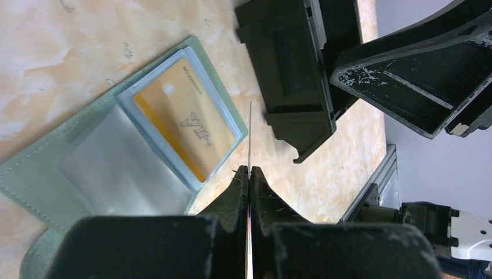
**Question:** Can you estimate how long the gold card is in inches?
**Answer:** Approx. 3.3 inches

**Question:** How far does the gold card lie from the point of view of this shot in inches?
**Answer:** Approx. 7.2 inches

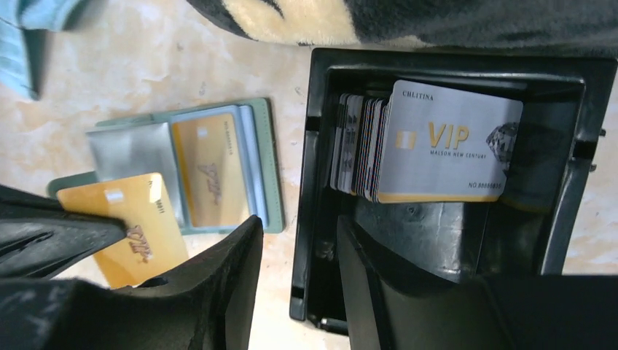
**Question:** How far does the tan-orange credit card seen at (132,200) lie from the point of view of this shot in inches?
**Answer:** Approx. 7.3 inches

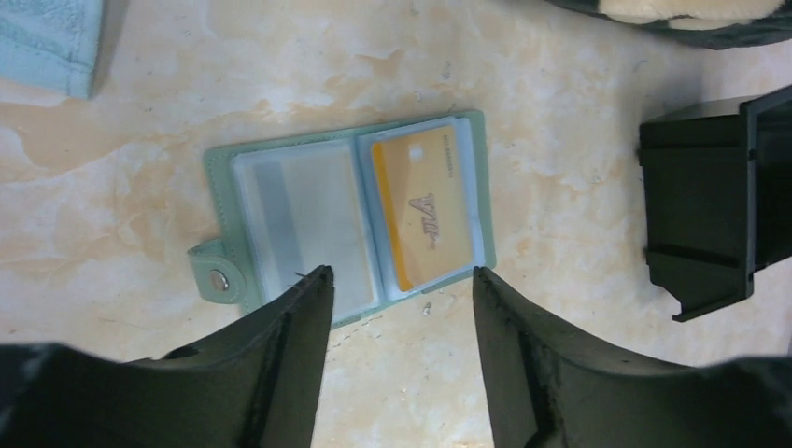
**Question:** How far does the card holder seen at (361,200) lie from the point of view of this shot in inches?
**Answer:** Approx. 8.4 inches

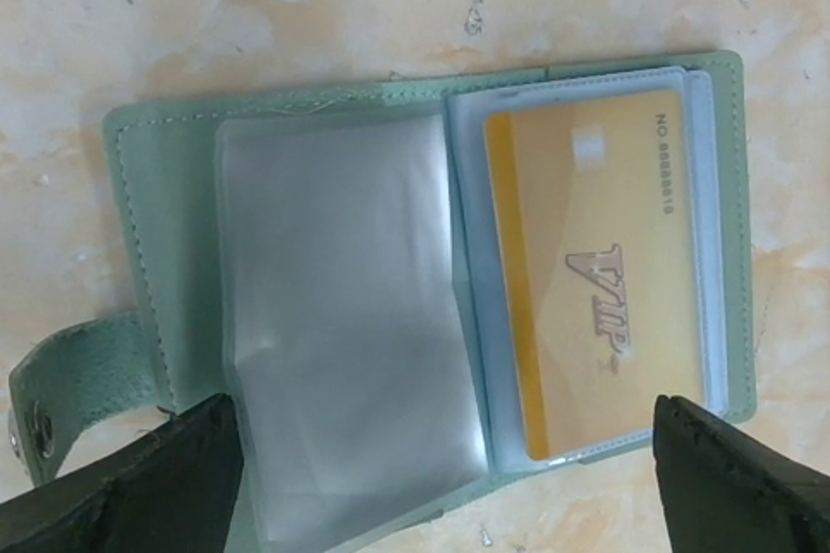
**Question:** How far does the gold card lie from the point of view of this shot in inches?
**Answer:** Approx. 7.0 inches

